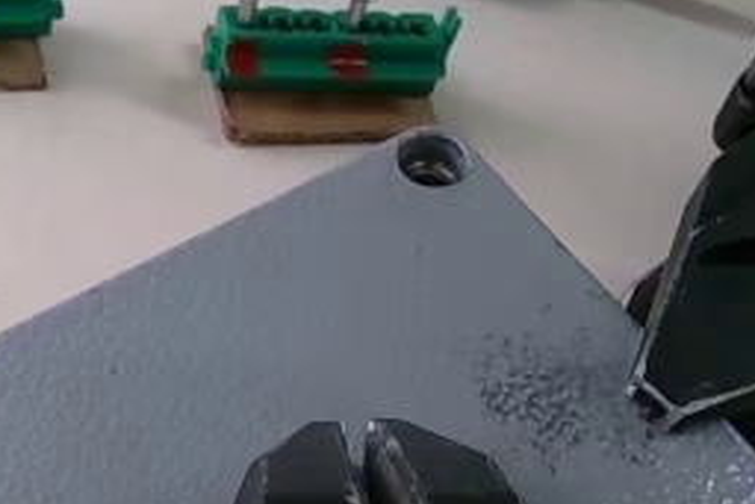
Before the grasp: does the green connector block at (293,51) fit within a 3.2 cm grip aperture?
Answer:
yes
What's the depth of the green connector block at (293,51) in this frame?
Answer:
21.7 cm
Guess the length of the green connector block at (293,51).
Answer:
4.7 cm
